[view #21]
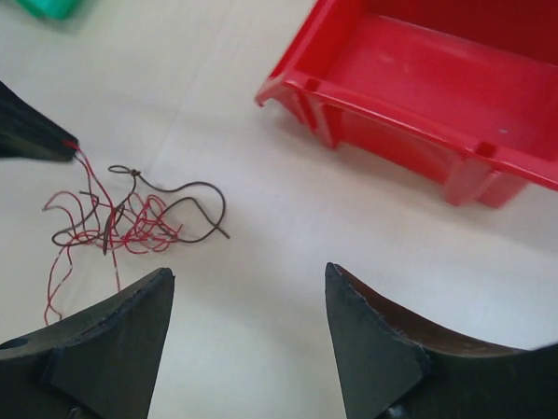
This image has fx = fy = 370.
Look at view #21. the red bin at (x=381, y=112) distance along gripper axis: 76 millimetres
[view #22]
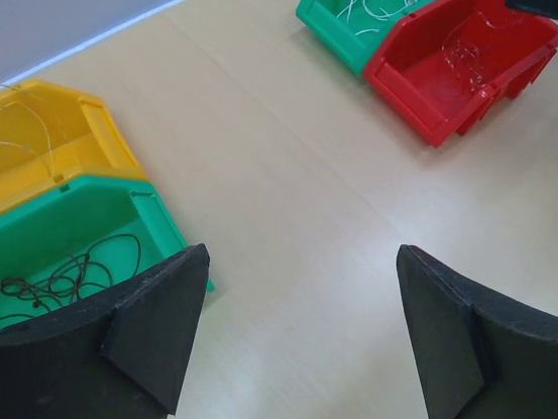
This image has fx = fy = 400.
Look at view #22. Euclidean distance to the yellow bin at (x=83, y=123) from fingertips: 353 millimetres
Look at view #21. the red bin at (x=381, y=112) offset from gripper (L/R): Right by 64 millimetres
